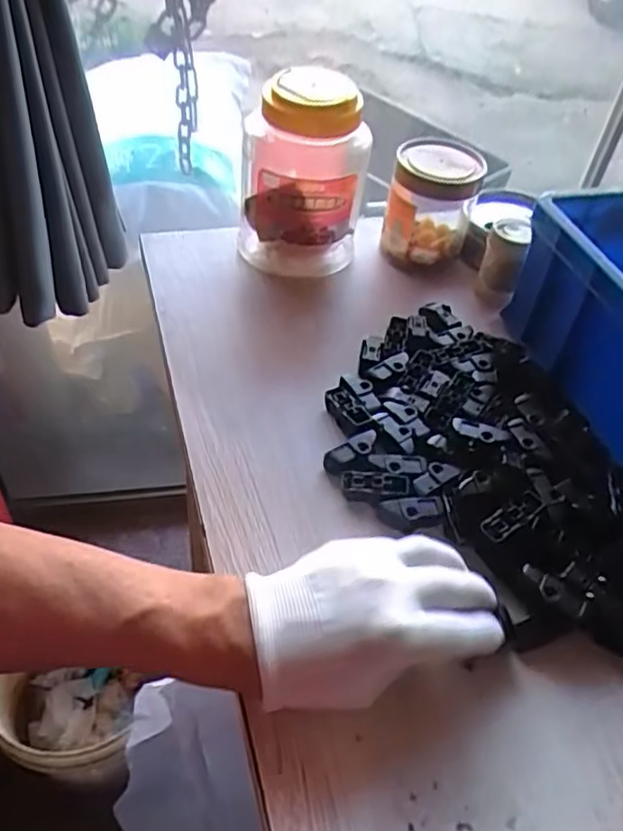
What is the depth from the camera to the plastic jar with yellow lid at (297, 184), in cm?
63.5
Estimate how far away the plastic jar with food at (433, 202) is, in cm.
66.2
